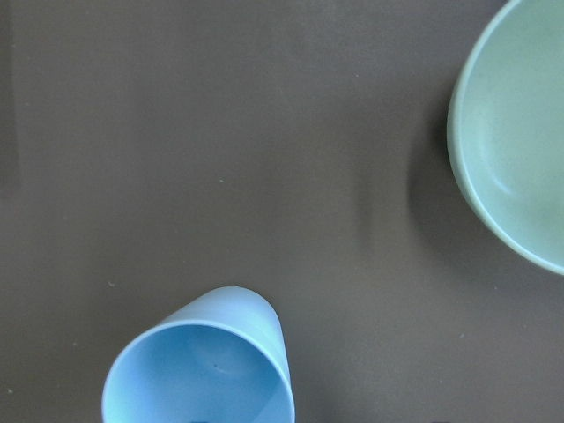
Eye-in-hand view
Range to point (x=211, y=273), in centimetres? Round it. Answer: Close to 24 cm.
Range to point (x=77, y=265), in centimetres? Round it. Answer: Close to 25 cm.
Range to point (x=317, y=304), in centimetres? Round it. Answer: Close to 24 cm.
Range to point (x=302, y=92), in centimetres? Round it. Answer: Close to 23 cm.
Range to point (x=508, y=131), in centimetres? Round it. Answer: Close to 22 cm.
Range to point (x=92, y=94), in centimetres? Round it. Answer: Close to 24 cm.
